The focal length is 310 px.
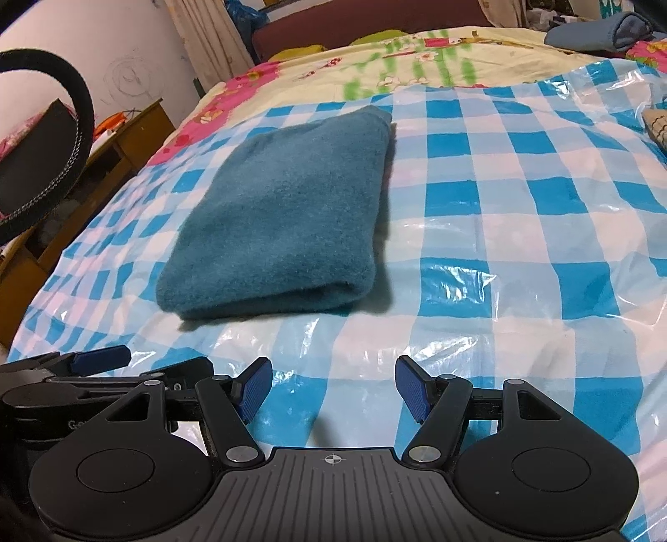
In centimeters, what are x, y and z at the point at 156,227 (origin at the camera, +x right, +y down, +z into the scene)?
(-27.8, -9.8, 42.5)

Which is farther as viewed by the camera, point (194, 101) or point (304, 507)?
point (194, 101)

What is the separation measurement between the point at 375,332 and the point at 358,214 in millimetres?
89

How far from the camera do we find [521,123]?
31.2 centimetres

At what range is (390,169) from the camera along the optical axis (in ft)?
1.095

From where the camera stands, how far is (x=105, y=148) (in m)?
0.987

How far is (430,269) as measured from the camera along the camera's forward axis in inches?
9.11

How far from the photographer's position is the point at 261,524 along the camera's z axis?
0.126 feet

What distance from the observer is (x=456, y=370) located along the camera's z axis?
6.51 inches

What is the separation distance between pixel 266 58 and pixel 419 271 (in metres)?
2.242

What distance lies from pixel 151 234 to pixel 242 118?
415 millimetres

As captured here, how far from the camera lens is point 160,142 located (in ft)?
4.010

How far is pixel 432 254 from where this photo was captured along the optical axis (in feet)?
0.791

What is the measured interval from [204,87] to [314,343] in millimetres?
2398

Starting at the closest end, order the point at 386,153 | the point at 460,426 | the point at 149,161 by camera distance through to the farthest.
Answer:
the point at 460,426
the point at 386,153
the point at 149,161

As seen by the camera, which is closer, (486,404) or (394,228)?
(486,404)

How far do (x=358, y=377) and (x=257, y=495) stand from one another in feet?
0.505

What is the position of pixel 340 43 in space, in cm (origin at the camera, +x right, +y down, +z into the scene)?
(4.3, -156.1, 152.0)

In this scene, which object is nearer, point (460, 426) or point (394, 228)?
point (460, 426)

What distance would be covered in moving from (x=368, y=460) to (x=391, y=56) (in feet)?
2.445

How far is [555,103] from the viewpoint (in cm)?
33.9

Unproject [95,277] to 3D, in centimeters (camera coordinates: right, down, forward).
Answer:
(-43.4, -2.3, 44.5)

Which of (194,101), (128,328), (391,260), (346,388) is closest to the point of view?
(346,388)
